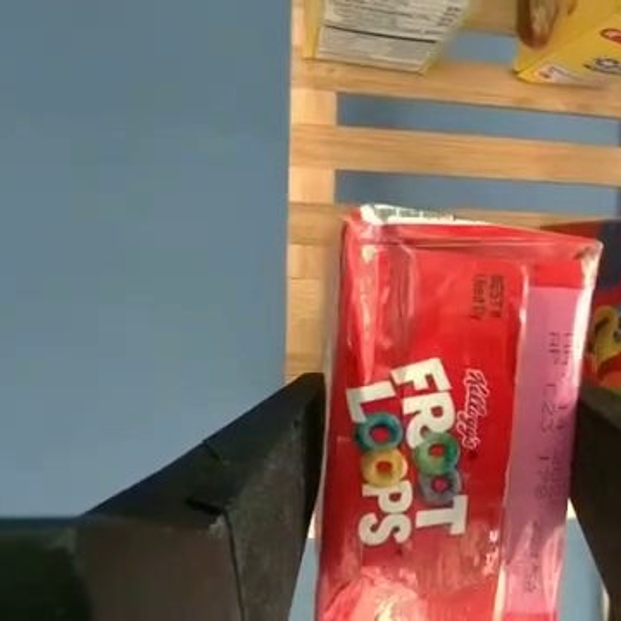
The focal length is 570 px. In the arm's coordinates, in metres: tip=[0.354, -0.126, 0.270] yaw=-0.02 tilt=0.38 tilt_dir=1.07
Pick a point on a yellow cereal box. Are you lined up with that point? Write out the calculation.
Yellow cereal box: at (380, 33)
Where the gripper would land: (449, 407)
Gap right in the image ~ -0.004 m
Gap up in the image ~ 0.100 m
Image right, in the arm's axes = (cos(yaw), sin(yaw)) = (cos(-0.02), sin(-0.02)) = (1.000, -0.020)
Image up, in the arm's axes = (-sin(yaw), cos(yaw)) = (0.020, 1.000)
Move = gap right * image right + gap up * image up = -0.004 * (1.000, -0.020) + 0.100 * (0.020, 1.000) = (-0.002, 0.100) m
New position = tip + move = (0.354, -0.126) + (-0.002, 0.100) = (0.352, -0.026) m
Length of the move = sqrt((-0.002)**2 + 0.100**2) = 0.100 m
Lined up (within 0.02 m)? 0.100 >= 0.02, so no
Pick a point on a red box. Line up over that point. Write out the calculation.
Red box: at (445, 282)
Where the gripper would land: (449, 407)
Gap right in the image ~ -0.006 m
Gap up in the image ~ 0.024 m
Image right, in the arm's axes = (cos(yaw), sin(yaw)) = (cos(-0.02), sin(-0.02)) = (1.000, -0.020)
Image up, in the arm's axes = (-sin(yaw), cos(yaw)) = (0.020, 1.000)
Move = gap right * image right + gap up * image up = -0.006 * (1.000, -0.020) + 0.024 * (0.020, 1.000) = (-0.006, 0.024) m
New position = tip + move = (0.354, -0.126) + (-0.006, 0.024) = (0.348, -0.102) m
Length of the move = sqrt((-0.006)**2 + 0.024**2) = 0.025 m
Lined up already (within 0.02 m)? 0.025 >= 0.02, so no
